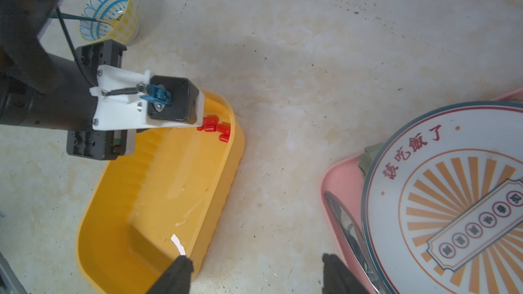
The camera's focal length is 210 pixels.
How far is the round plate at pixel 449,134 from where the fingertips are in m? Digits only. 0.223
Is the pink tray at pixel 339,173 rightward of where the gripper currently is? Yes or no? yes
What's the forward offset of the pink tray at pixel 339,173 from the fingertips along the tool axis in m? Digits only. 0.143
